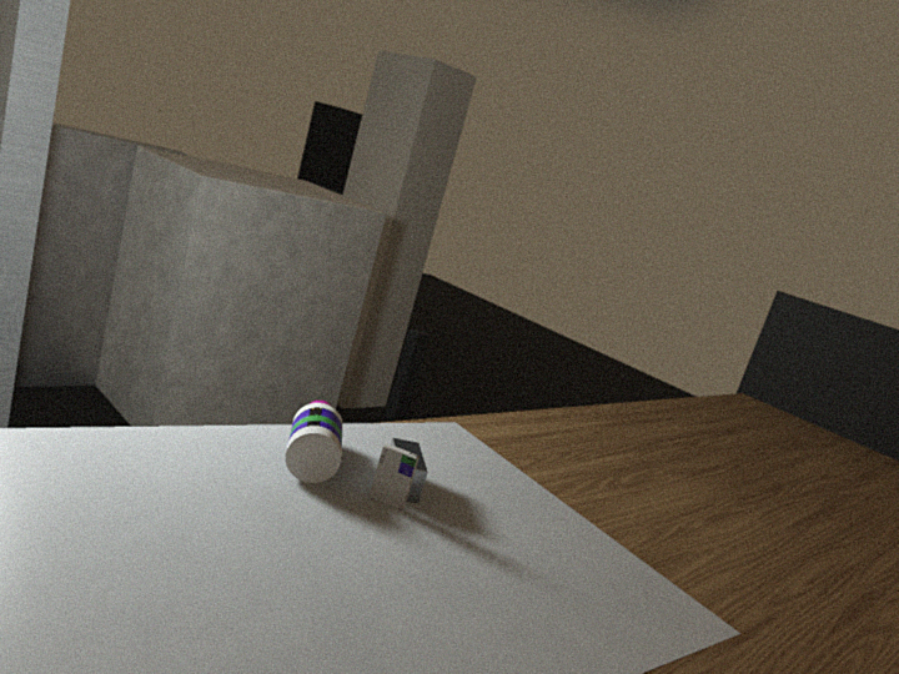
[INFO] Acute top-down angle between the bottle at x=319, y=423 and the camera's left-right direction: 83°
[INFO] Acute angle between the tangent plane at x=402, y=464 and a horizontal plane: 90°
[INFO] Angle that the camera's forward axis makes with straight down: 77°
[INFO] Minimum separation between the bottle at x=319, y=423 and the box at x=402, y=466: 1.3 inches
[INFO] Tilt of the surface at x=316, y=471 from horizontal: 90°
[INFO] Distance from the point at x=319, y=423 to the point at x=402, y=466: 3.4 inches
